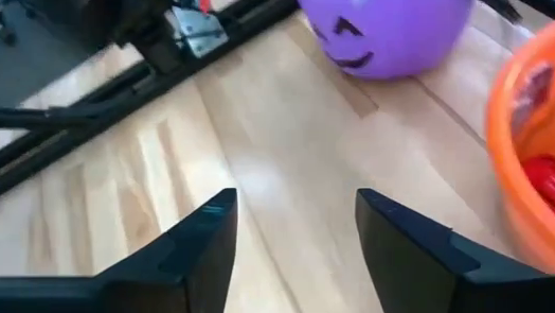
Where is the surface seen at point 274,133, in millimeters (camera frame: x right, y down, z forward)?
(-3, -26, 381)

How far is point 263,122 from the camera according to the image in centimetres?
39.3

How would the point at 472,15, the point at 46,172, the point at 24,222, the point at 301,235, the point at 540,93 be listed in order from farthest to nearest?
the point at 46,172 > the point at 24,222 > the point at 472,15 > the point at 301,235 > the point at 540,93

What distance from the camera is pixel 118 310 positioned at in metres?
0.04

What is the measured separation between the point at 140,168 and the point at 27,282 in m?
0.41

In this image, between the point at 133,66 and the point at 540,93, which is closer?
the point at 540,93

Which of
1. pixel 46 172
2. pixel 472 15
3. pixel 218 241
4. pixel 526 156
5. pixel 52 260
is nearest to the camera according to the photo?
pixel 218 241

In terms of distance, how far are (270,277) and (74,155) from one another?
34.6cm

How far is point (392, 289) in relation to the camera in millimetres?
85

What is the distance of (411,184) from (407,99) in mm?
92

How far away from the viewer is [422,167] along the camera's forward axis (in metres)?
0.31

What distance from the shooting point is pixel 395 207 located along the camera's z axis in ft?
0.30

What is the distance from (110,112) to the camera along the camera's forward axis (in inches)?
18.45

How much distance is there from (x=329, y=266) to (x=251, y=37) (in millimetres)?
320

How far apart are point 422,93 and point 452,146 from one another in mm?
65

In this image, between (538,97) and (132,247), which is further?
(132,247)

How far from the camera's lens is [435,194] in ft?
0.96

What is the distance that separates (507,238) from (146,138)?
39.9 centimetres

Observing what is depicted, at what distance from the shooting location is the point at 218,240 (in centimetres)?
7.7

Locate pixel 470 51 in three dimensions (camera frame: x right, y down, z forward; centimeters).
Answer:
(19.6, -10.6, 34.6)

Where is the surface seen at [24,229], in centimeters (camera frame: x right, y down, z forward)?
(-32.7, 9.4, 43.9)

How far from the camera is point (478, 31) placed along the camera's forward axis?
35.4cm

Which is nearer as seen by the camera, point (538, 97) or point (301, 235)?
point (538, 97)
